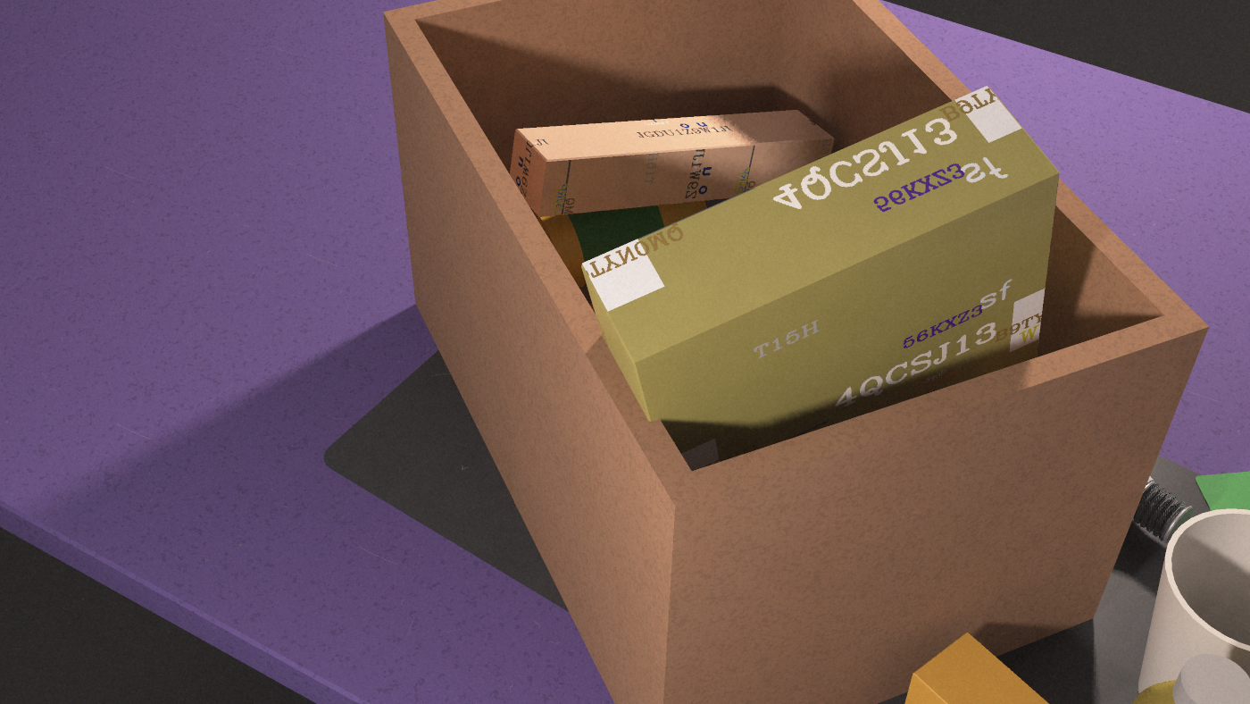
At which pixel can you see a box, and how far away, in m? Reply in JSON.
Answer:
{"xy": [837, 284], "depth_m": 0.605}

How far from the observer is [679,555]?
619 mm

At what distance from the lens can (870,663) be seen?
2.473ft

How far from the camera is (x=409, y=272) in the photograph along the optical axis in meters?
1.02

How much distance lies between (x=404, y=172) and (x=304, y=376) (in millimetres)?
144

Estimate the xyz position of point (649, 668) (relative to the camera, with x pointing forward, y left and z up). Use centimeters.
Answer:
(70.1, -1.1, -14.5)

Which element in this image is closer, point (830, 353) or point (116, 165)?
point (830, 353)

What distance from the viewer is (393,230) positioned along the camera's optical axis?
1.05 m

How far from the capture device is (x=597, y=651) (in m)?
0.79

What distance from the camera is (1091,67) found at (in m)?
1.20

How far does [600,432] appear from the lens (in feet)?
2.19

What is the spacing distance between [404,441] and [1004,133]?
43.0 cm

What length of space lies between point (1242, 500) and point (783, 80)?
37.4 centimetres

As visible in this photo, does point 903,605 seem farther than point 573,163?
No

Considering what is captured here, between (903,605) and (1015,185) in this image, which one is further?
(903,605)

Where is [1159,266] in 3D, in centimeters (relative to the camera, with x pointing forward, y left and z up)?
(103.3, -36.2, 5.8)

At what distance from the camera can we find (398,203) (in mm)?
1068

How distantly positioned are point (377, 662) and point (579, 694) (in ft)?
0.36
